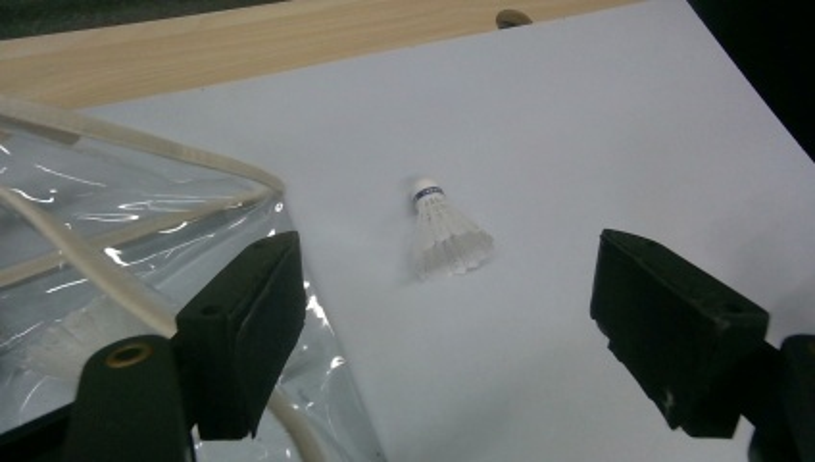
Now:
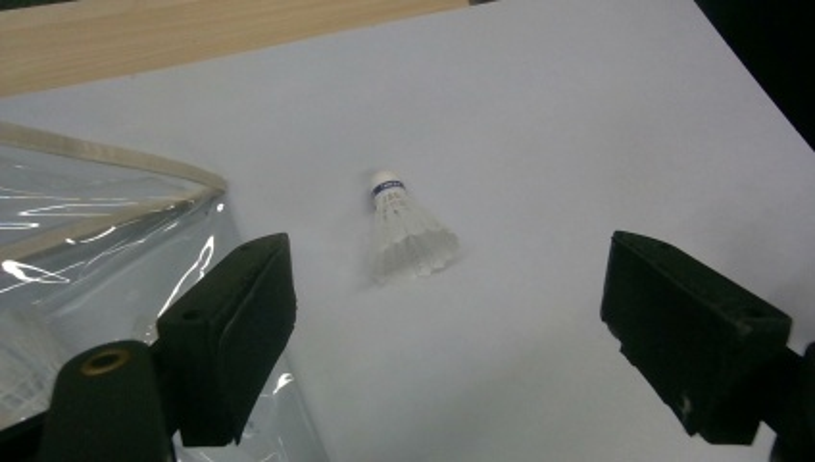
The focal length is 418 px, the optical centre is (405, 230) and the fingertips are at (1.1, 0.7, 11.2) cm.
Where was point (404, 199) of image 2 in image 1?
[444, 203]
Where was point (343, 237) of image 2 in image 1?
[388, 237]
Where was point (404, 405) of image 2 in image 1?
[442, 390]
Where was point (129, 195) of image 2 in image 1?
[206, 193]
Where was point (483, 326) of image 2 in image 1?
[513, 320]
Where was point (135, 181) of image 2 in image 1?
[209, 181]
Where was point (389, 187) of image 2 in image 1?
[430, 193]
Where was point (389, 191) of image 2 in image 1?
[431, 196]
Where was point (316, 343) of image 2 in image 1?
[364, 331]
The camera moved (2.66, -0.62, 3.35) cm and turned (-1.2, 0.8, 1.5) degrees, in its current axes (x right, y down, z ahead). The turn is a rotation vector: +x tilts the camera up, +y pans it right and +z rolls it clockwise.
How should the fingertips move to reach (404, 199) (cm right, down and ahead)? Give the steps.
Match in image 1: (444, 203)
Lens distortion: small
Without the rotation = (444, 203) rotated by (1.2, -0.8, -1.5) degrees = (437, 193)
Disparity in x = 437 - 404 = 33 px
Pixels from centre = 437 - 405 = 32 px
Depth = (focal length * move right - pixels from centre * move ahead) / disparity = (418 * 2.66 - 32 * 3.35) / 33 = (1111.88 - 107.2) / 33 = 1004.68 / 33 = 30.4 cm
Right of the camera = (x - centre x) * depth / focal length = (404 - 405) * 30.4 / 418 = -0.1 cm
Down from the camera = (y - centre y) * depth / focal length = (199 - 230) * 30.4 / 418 = -2.3 cm
Offset = (right, down, depth) - fingertips = (-0.1, -2.3, 30.4) - (1.1, 0.7, 11.2) = (-1.2, -3.0, 19.2) cm
Is that point where the fingertips would close? no
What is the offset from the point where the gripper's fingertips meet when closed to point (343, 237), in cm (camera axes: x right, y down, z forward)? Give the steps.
Match in image 1: (388, 237)
Lens distortion: small
Without the rotation = (388, 237) rotated by (1.2, -0.8, -1.5) degrees = (382, 229)
Disparity in x = 382 - 343 = 39 px
Pixels from centre = 382 - 405 = -23 px
Depth = (focal length * move right - pixels from centre * move ahead) / disparity = (418 * 2.66 - (-23) * 3.35) / 39 = (1111.88 - (-77.05)) / 39 = 1188.93 / 39 = 30.5 cm
Right of the camera = (x - centre x) * depth / focal length = (343 - 405) * 30.5 / 418 = -4.5 cm
Down from the camera = (y - centre y) * depth / focal length = (237 - 230) * 30.5 / 418 = 0.5 cm
Offset = (right, down, depth) - fingertips = (-4.5, 0.5, 30.5) - (1.1, 0.7, 11.2) = (-5.6, -0.2, 19.3) cm
Is that point where the fingertips would close? no
